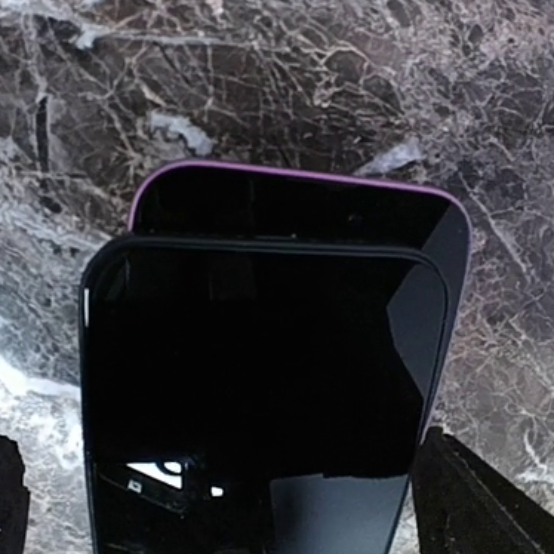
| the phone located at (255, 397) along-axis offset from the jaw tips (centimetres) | 0.7 |
